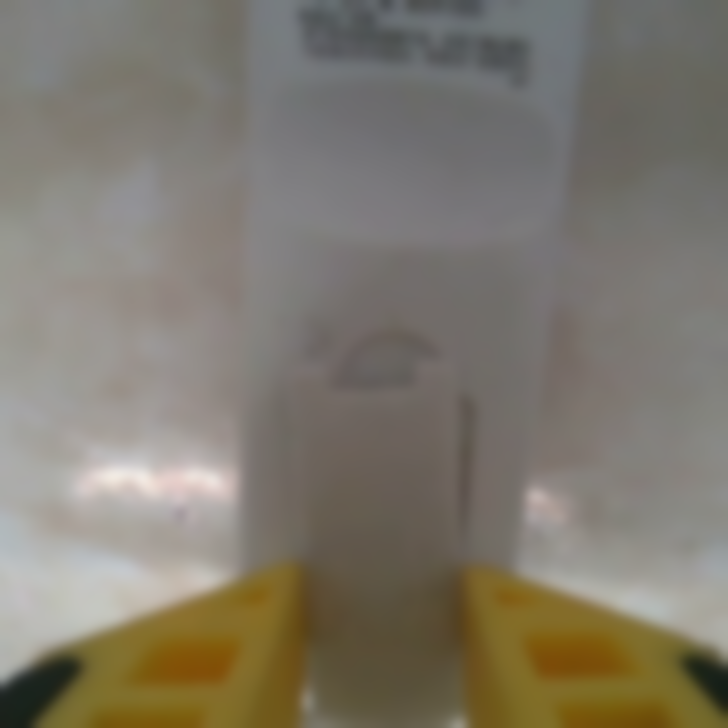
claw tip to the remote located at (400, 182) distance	6.2 cm
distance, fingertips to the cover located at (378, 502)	1.6 cm
